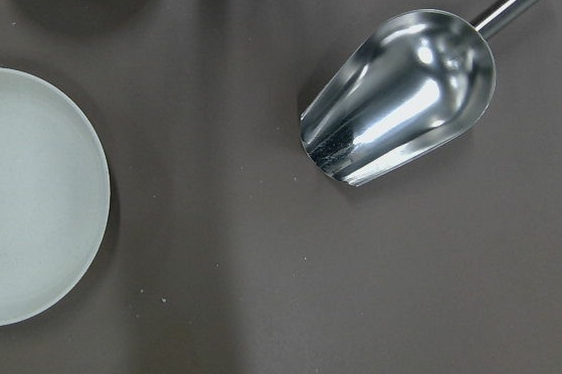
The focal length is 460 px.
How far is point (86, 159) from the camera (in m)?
0.38
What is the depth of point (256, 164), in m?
0.38
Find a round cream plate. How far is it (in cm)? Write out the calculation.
Position in the image: (15, 190)
Endpoints: (15, 70), (15, 321)
Size in the image = 321 − 70 = 251 px
Real size ≈ 19.7 cm
Distance from the camera = focal length × real size / size in the image = 460 × 19.7 / 251 = 36.1 cm
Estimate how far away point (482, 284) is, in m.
0.36
